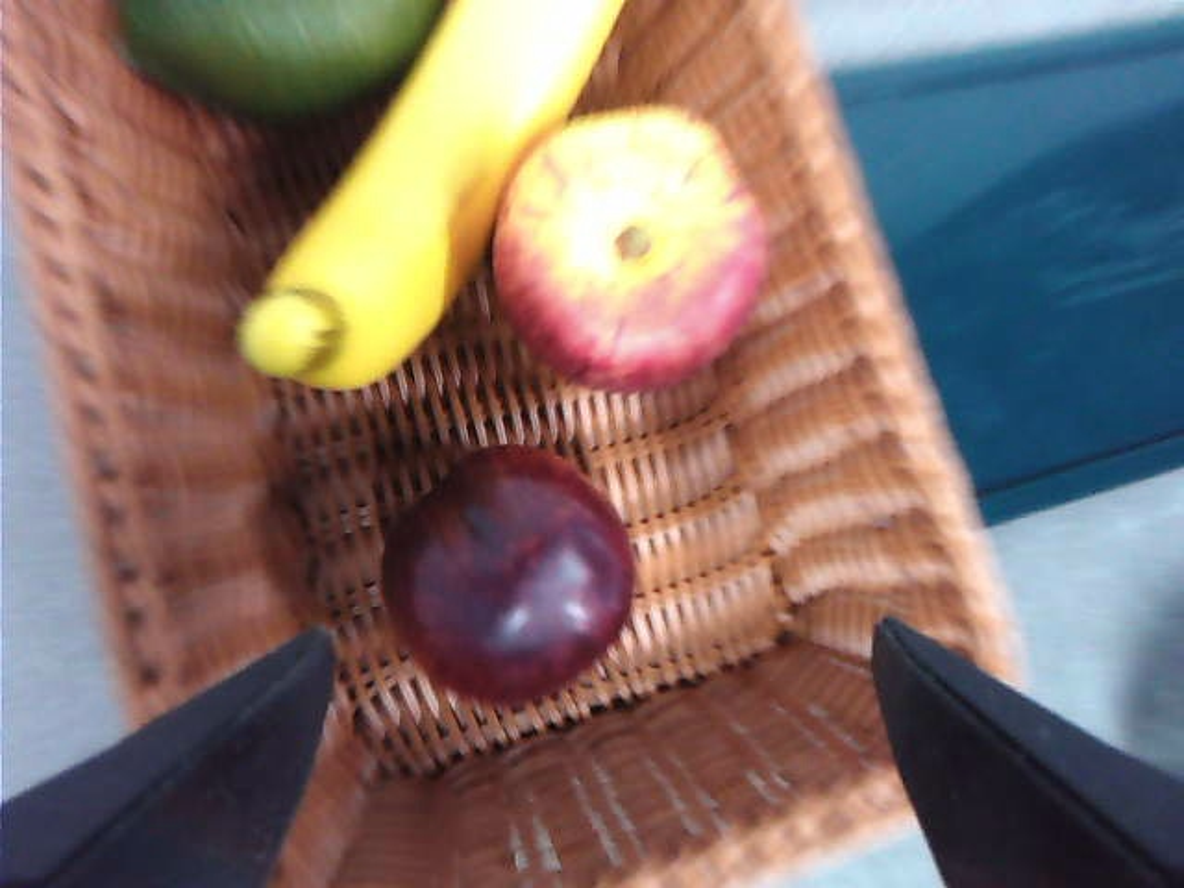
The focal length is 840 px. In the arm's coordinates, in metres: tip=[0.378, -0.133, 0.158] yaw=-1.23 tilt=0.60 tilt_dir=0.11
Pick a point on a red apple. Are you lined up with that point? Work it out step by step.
Red apple: at (629, 246)
Where the gripper would land if lowered vertically: (567, 645)
Gap right in the picture ≈ 0.013 m
Gap up in the picture ≈ 0.090 m
Picture right, in the arm's axes = (cos(yaw), sin(yaw)) = (cos(-1.23), sin(-1.23)) = (0.334, -0.942)
Picture up, in the arm's axes = (-sin(yaw), cos(yaw)) = (0.942, 0.334)
Move = gap right × picture right + gap up × picture up = 0.013 × (0.334, -0.942) + 0.090 × (0.942, 0.334) = (0.089, 0.018) m
New position = tip + move = (0.378, -0.133) + (0.089, 0.018) = (0.467, -0.115) m
Distance to move = √(0.089² + 0.018²) = 0.091 m
Lined up (within 0.02 m)? 0.091 ≥ 0.02, so no
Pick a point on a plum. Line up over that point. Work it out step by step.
Plum: at (509, 576)
Where the gripper would land if lowered vertically: (567, 645)
Gap right in the picture ≈ -0.013 m
Gap up in the picture ≈ 0.014 m
Picture right, in the arm's axes = (cos(yaw), sin(yaw)) = (cos(-1.23), sin(-1.23)) = (0.334, -0.942)
Picture up, in the arm's axes = (-sin(yaw), cos(yaw)) = (0.942, 0.334)
Move = gap right × picture right + gap up × picture up = -0.013 × (0.334, -0.942) + 0.014 × (0.942, 0.334) = (0.009, 0.017) m
New position = tip + move = (0.378, -0.133) + (0.009, 0.017) = (0.387, -0.116) m
Distance to move = √(0.009² + 0.017²) = 0.019 m
Lined up before moving (within 0.02 m)? 0.019 < 0.02, so yes
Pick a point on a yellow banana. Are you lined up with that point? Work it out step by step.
Yellow banana: at (428, 185)
Where the gripper would land if lowered vertically: (567, 645)
Gap right in the picture ≈ -0.035 m
Gap up in the picture ≈ 0.109 m
Picture right, in the arm's axes = (cos(yaw), sin(yaw)) = (cos(-1.23), sin(-1.23)) = (0.334, -0.942)
Picture up, in the arm's axes = (-sin(yaw), cos(yaw)) = (0.942, 0.334)
Move = gap right × picture right + gap up × picture up = -0.035 × (0.334, -0.942) + 0.109 × (0.942, 0.334) = (0.091, 0.069) m
New position = tip + move = (0.378, -0.133) + (0.091, 0.069) = (0.469, -0.064) m
Distance to move = √(0.091² + 0.069²) = 0.114 m
Lined up (within 0.02 m)? 0.114 ≥ 0.02, so no
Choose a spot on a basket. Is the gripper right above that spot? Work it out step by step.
Basket: at (169, 370)
Where the gripper would land if lowered vertically: (567, 645)
Gap right in the picture ≈ -0.093 m
Gap up in the picture ≈ 0.064 m
Picture right, in the arm's axes = (cos(yaw), sin(yaw)) = (cos(-1.23), sin(-1.23)) = (0.334, -0.942)
Picture up, in the arm's axes = (-sin(yaw), cos(yaw)) = (0.942, 0.334)
Move = gap right × picture right + gap up × picture up = -0.093 × (0.334, -0.942) + 0.064 × (0.942, 0.334) = (0.029, 0.109) m
New position = tip + move = (0.378, -0.133) + (0.029, 0.109) = (0.407, -0.024) m
Distance to move = √(0.029² + 0.109²) = 0.113 m
Lined up (within 0.02 m)? 0.113 ≥ 0.02, so no
